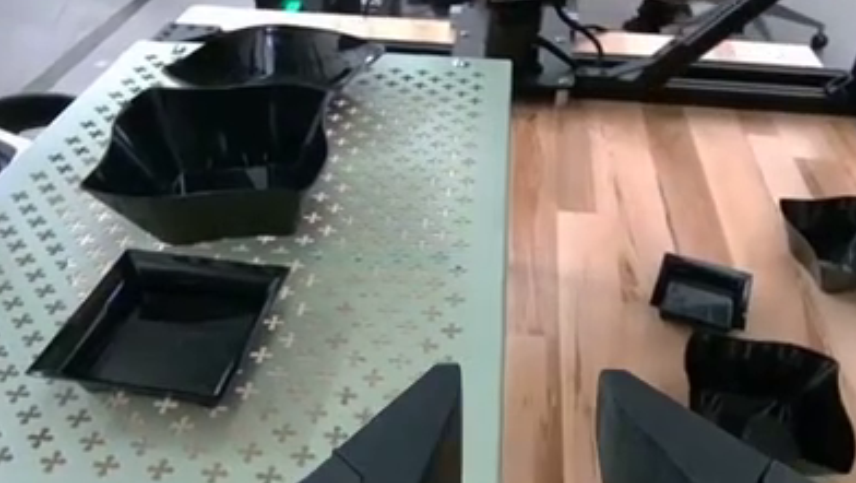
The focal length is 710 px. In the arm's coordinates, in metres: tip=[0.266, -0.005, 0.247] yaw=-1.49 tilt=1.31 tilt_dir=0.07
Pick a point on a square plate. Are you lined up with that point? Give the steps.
Square plate: pixel (156, 333)
Where the gripper would land if lowered vertically: below the picture
Offset right in the picture ≈ -0.119 m
Offset up in the picture ≈ 0.110 m
Picture right, in the arm's axes = (cos(yaw), sin(yaw)) = (cos(-1.49), sin(-1.49)) = (0.081, -0.997)
Picture up, in the arm's axes = (-sin(yaw), cos(yaw)) = (0.997, 0.081)
Move = offset right × picture right + offset up × picture up = -0.119 × (0.081, -0.997) + 0.110 × (0.997, 0.081) = (0.100, 0.128) m
Goal = tip + move = (0.266, -0.005) + (0.100, 0.128) = (0.366, 0.123) m
Length of the move = √(0.100² + 0.128²) = 0.162 m
Lined up (within 0.02 m)? 0.162 ≥ 0.02, so no
